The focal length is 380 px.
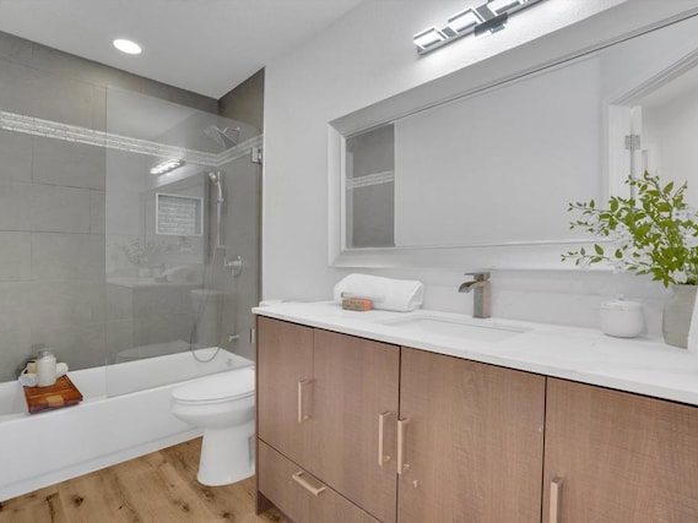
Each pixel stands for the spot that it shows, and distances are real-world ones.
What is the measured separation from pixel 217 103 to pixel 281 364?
2.49 meters

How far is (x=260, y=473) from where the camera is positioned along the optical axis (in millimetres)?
1624

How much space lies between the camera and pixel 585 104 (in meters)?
1.17

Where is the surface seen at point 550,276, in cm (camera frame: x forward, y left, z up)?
(125, -67, -5)

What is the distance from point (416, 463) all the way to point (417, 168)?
114 centimetres

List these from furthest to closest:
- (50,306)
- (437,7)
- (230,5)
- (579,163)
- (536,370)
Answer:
(50,306) → (230,5) → (437,7) → (579,163) → (536,370)

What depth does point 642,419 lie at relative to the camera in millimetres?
649

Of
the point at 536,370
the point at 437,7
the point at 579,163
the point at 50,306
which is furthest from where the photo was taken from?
the point at 50,306

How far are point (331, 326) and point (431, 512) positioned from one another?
0.58m

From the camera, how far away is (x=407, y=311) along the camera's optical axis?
5.03ft

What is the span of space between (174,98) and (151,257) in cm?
134

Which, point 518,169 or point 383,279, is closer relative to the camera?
point 518,169

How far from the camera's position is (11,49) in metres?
2.25

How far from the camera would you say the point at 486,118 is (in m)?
1.41

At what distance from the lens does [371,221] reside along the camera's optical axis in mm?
1836

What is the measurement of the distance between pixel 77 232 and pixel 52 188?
11.7 inches

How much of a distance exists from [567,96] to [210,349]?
238 cm

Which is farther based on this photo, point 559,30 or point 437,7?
point 437,7

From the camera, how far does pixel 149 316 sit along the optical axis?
2361 millimetres

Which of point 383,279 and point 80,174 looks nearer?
point 383,279

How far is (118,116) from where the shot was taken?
2206 mm

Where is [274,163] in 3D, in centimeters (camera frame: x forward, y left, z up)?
(244, 48, 63)

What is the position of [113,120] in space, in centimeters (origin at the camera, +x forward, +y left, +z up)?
(219, 135, 81)
